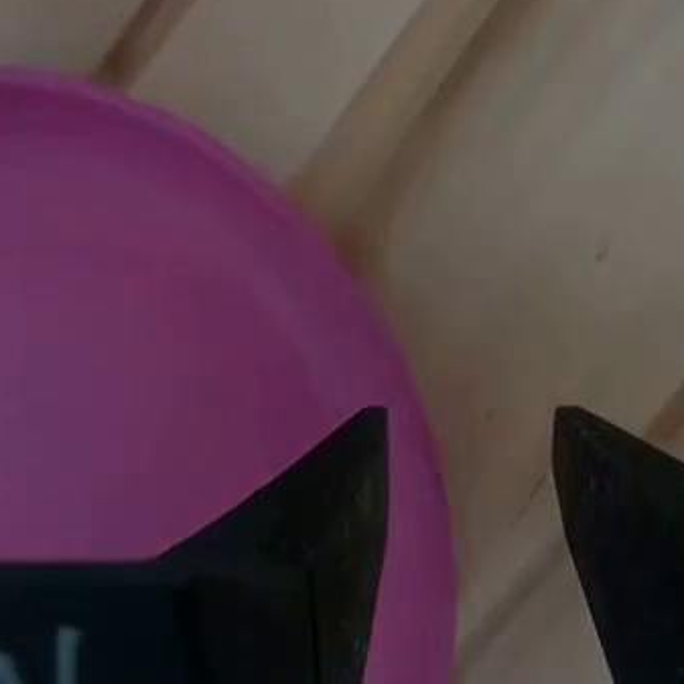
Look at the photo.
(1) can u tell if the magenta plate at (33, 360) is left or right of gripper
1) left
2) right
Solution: 1) left
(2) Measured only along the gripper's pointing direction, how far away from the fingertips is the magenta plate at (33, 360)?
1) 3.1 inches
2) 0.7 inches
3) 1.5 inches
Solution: 3) 1.5 inches
